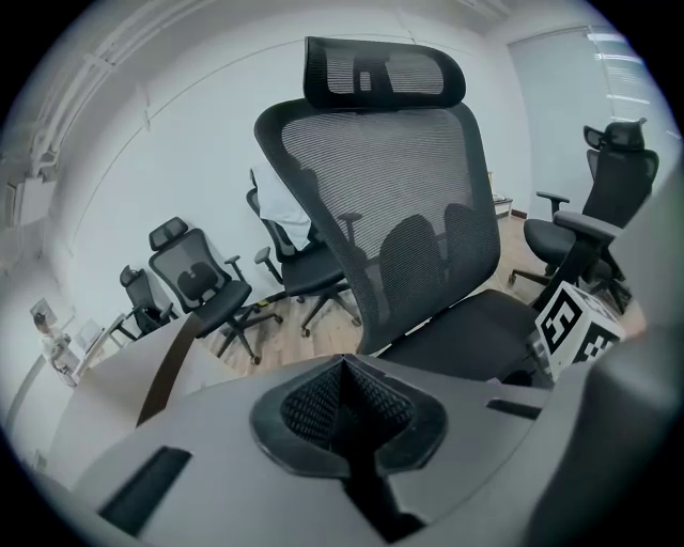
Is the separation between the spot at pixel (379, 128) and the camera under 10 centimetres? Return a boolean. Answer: false
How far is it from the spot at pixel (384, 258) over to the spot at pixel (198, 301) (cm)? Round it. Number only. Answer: 151
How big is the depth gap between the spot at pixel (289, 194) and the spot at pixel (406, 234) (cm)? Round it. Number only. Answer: 68
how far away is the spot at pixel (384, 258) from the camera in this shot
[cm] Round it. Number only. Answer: 28
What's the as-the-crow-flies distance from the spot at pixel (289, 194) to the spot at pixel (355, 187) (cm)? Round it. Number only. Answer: 90
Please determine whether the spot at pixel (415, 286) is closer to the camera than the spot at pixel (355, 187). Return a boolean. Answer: false
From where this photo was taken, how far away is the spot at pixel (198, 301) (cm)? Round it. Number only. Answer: 107
